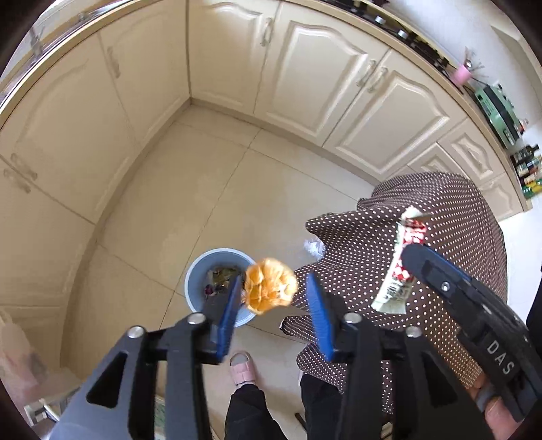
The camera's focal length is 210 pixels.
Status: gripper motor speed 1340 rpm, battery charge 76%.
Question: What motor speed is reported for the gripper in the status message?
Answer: The reported gripper motor speed is 1340 rpm.

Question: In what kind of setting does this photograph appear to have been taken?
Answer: A kitchen with a tiled floor

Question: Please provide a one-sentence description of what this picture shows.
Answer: A downward view of a room with cream cabinets and a beige tiled floor shows a dark gripper near an orange-yellow object, with a round blue-rimmed container below and a dark dotted fabric to the right.

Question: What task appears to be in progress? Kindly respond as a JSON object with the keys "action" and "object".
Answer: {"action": "holding or moving with a gripper", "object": "orange-yellow item"}

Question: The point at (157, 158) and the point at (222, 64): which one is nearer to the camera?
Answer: Going with the point at (222, 64).

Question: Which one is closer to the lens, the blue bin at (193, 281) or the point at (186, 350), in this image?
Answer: Pretty sure it's the point at (186, 350).

